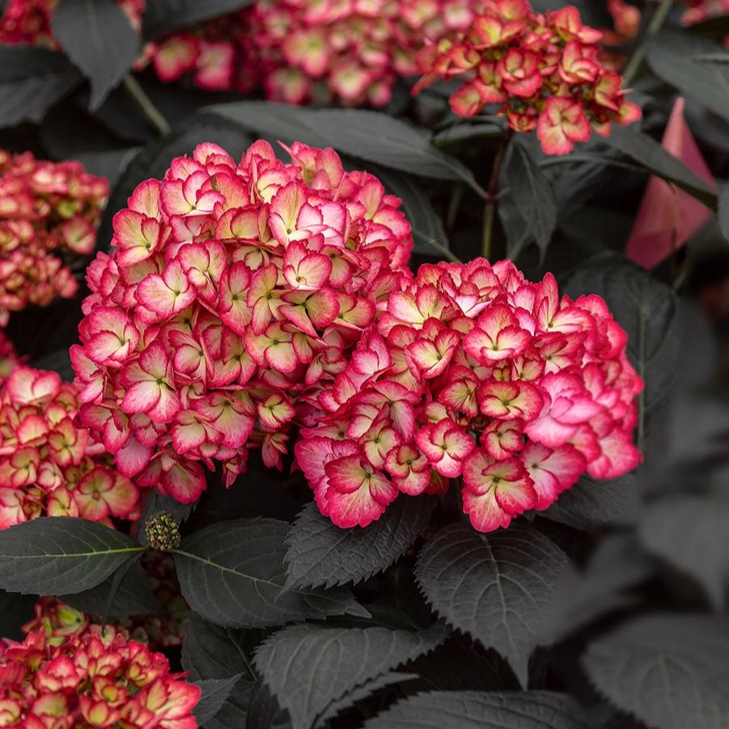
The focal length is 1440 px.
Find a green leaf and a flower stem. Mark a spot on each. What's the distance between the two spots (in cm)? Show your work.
Green leaf: pixel (350, 135), depth: about 72.0 cm
Flower stem: pixel (493, 192), depth: about 71.6 cm
Difference across the image: about 7.7 cm
Depth difference = 72.0 - 71.6 = 0.4 cm
Total distance = sqrt(difference across the image^2 + depth difference^2) = sqrt(7.7^2 + 0.4^2) = 7.7 cm
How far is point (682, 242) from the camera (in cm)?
74.2
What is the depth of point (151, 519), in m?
0.62
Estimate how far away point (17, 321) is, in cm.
78.6
